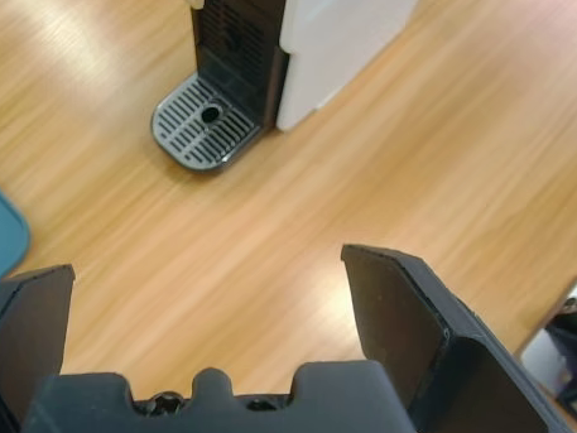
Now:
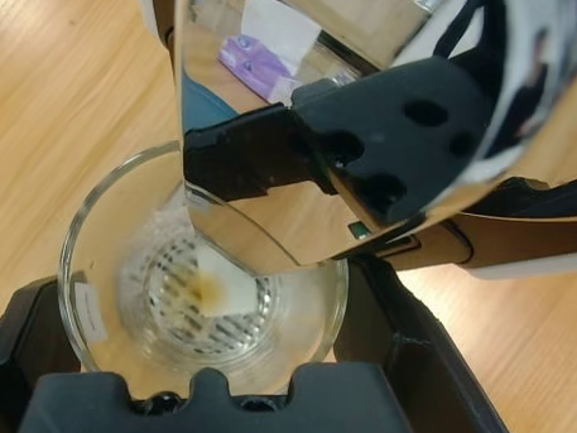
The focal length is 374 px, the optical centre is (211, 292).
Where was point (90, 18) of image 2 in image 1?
[158, 4]
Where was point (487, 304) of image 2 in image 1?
[358, 162]
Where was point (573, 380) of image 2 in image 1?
[410, 209]
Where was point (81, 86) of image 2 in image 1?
[147, 34]
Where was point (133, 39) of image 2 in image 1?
[178, 15]
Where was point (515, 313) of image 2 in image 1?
[375, 168]
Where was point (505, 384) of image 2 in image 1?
[365, 206]
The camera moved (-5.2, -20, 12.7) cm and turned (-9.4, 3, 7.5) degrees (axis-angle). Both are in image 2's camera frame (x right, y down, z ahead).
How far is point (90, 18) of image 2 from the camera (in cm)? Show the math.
Match in image 1: (158, 4)
Lens distortion: small
Corrected for the turn = (158, 4) rotated by (9.4, -3, -7.5) degrees = (79, -101)
Shift in y = -101 − 18 = -119 px
Pixels from centre = -101 − 292 = -393 px
Depth = (focal length × move down − pixels from centre × move ahead) ÷ shift = (374 × (-20) − (-393) × 12.7) ÷ (-119) = (-7480 − (-4991.1)) ÷ (-119) = -2488.9 ÷ (-119) = 20.9 cm
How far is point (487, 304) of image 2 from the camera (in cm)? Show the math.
Match in image 1: (358, 162)
Lens distortion: small
Corrected for the turn = (358, 162) rotated by (9.4, -3, -7.5) degrees = (323, 73)
Shift in y = 73 − 304 = -231 px
Pixels from centre = 73 − 292 = -219 px
Depth = (focal length × move down − pixels from centre × move ahead) ÷ shift = (374 × (-20) − (-219) × 12.7) ÷ (-231) = (-7480 − (-2781.3)) ÷ (-231) = -4698.7 ÷ (-231) = 20.3 cm
